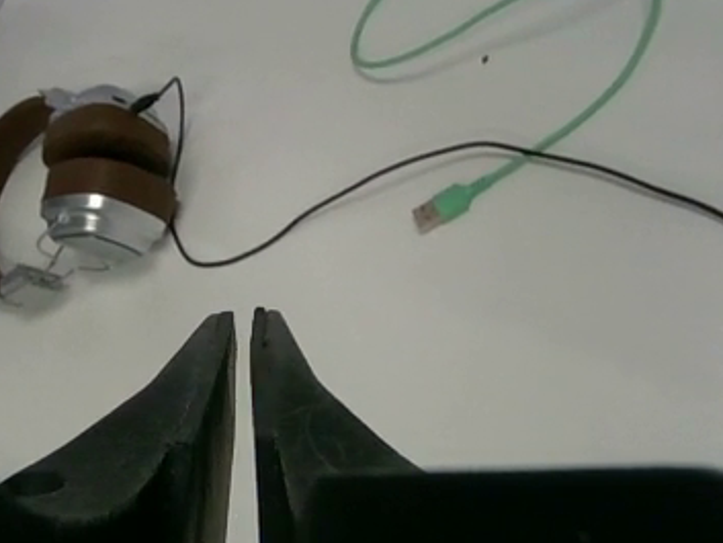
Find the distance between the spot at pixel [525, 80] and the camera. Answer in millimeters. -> 421
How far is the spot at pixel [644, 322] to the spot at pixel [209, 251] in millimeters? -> 246
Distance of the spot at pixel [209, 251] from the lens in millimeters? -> 482
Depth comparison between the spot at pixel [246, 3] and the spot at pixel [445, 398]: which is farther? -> spot at pixel [246, 3]
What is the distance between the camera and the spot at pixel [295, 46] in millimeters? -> 501
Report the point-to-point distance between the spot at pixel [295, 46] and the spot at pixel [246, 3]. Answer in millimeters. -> 61
